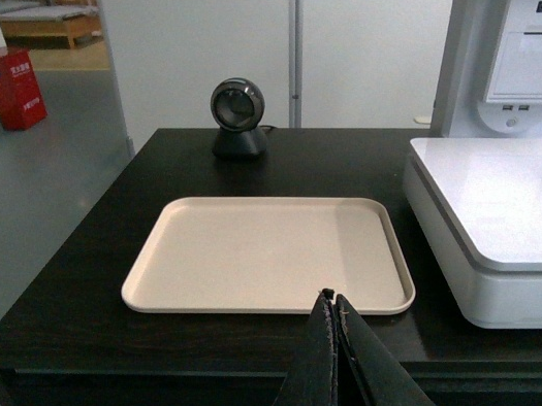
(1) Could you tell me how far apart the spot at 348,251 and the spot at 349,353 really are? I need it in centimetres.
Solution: 42.1
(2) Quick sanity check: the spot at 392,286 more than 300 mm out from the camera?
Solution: yes
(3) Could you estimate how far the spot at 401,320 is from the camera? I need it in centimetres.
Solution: 39.3
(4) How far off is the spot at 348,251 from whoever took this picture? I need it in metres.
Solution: 0.489
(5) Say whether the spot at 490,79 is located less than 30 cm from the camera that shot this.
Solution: no
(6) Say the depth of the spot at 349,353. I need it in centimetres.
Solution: 7.7
